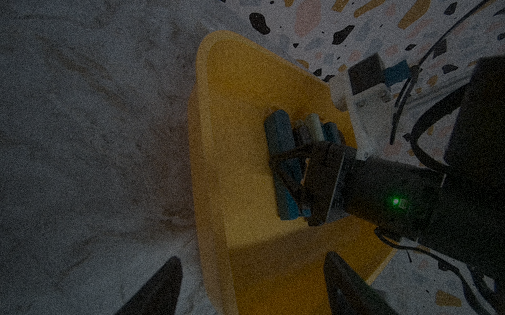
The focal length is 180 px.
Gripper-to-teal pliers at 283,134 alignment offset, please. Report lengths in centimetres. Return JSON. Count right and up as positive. {"right_cm": 4.6, "up_cm": 1.2}
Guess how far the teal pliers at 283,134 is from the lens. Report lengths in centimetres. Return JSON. {"answer_cm": 24.1}
